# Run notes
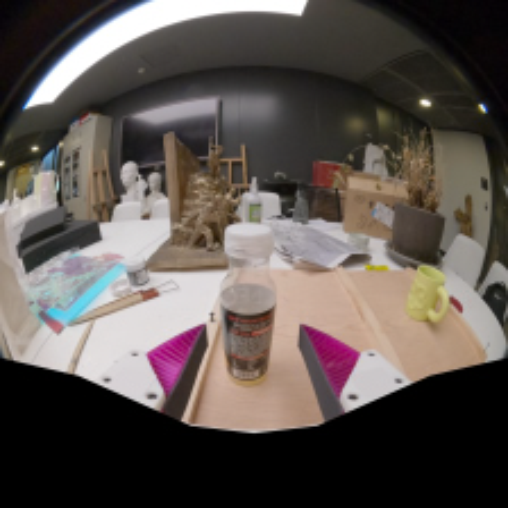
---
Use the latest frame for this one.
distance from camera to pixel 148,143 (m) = 2.095
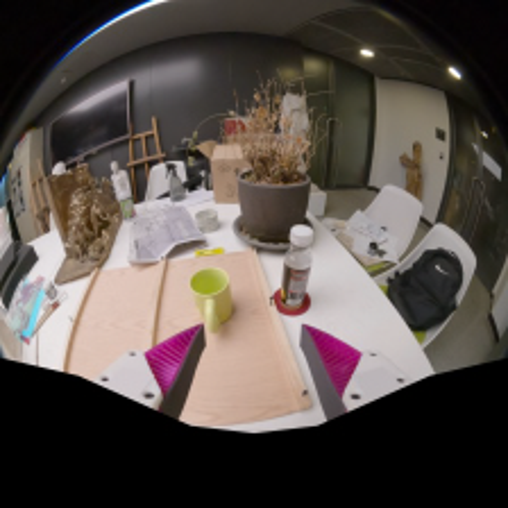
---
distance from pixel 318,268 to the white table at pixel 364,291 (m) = 0.146
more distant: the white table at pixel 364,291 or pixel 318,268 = pixel 318,268
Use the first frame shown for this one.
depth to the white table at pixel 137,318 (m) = 0.313
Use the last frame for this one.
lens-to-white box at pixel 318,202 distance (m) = 2.375
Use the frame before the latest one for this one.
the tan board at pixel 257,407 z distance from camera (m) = 0.178
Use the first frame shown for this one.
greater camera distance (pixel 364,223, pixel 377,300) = pixel 364,223
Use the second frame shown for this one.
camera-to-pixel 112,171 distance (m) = 1.890
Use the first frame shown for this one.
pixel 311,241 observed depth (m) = 0.699
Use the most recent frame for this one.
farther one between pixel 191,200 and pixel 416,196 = pixel 416,196
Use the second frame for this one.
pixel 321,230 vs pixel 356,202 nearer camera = pixel 321,230
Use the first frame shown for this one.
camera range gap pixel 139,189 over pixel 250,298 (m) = 1.910
